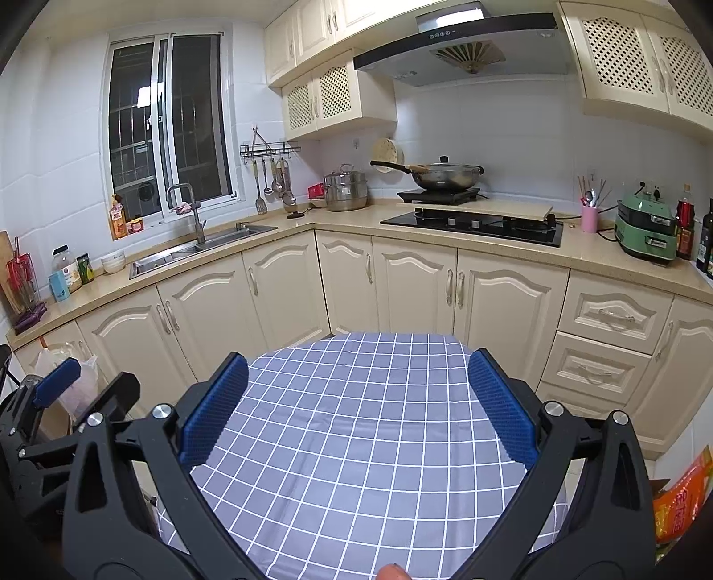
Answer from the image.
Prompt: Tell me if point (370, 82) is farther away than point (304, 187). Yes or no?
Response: no

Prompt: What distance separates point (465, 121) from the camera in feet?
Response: 4.0

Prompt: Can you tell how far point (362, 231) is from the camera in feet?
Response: 4.0

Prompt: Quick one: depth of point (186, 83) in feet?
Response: 4.1

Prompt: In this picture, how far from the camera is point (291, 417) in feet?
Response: 1.2

